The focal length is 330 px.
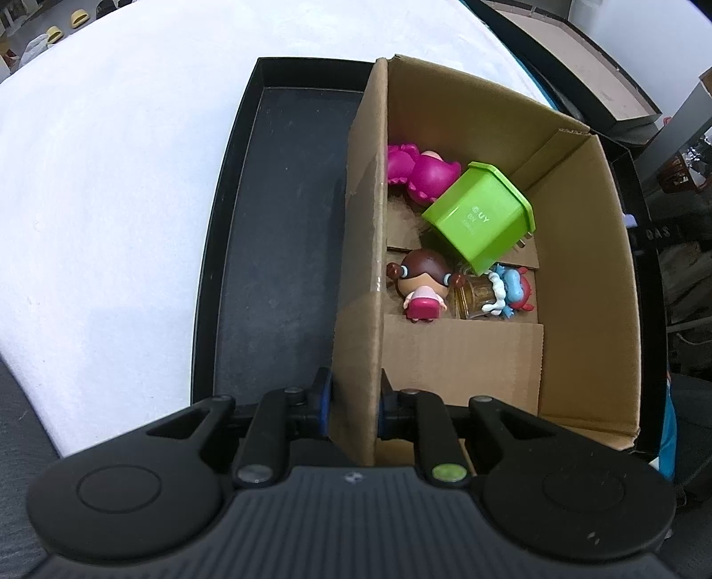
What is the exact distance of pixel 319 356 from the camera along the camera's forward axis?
8.15 inches

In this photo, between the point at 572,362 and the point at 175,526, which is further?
the point at 572,362

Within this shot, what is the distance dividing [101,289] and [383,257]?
8.38 inches

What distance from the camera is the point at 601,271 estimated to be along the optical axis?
16.9cm

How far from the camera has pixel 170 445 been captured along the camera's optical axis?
0.204 feet

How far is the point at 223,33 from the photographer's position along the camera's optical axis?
0.275 metres

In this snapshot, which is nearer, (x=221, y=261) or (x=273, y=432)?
(x=273, y=432)

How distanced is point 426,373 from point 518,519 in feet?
0.525

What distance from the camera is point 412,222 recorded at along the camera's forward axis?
0.217 m

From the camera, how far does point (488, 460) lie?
7.2 centimetres

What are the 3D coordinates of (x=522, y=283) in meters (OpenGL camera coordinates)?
(0.120, 0.010, -0.215)

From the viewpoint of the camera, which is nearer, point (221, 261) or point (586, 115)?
point (221, 261)

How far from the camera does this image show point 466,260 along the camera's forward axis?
0.182m

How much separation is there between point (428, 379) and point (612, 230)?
155 millimetres

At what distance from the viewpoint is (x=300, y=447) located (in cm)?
19.0

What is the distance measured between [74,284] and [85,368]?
0.067 metres

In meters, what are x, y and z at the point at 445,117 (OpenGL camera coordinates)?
(0.057, 0.113, -0.181)
